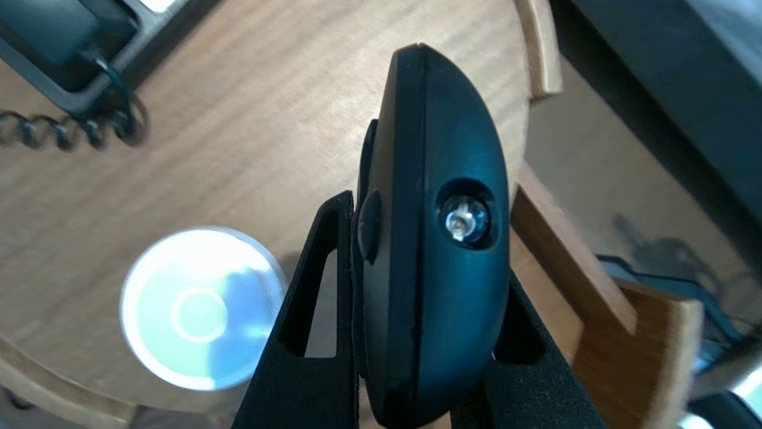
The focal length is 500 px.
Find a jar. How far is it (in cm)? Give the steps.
Pixel: (200, 307)
Endpoints: (165, 381), (230, 229)
Size in pixels = sqrt((230 - 165)^2 + (381 - 229)^2) = 165 px
Real size ≈ 8.2 cm
Depth = focal length * real size / size in pixels = 500 * 8.2 / 165 = 24.8 cm
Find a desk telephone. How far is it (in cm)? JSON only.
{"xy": [45, 30], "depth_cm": 23.0}
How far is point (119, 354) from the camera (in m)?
0.296
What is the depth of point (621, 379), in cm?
35.3
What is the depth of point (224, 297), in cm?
24.6
